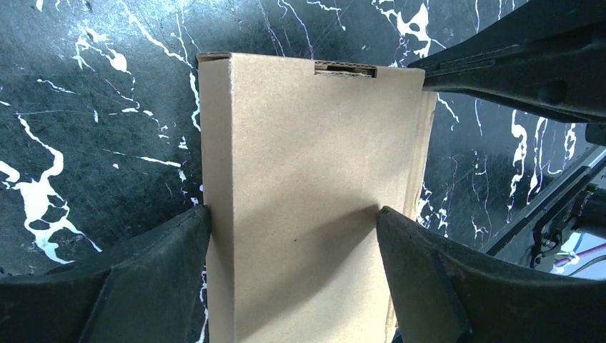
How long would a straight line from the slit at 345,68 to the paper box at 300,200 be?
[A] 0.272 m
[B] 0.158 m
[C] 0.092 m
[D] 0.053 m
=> D
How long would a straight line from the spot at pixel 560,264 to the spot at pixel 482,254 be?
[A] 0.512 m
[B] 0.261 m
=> A
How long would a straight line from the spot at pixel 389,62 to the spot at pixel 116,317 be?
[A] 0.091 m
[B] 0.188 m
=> B
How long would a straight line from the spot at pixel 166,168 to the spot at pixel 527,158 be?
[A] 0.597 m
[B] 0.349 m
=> B
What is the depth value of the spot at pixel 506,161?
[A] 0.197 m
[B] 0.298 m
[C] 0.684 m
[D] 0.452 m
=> B
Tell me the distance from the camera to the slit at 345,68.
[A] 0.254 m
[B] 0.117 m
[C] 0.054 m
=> B
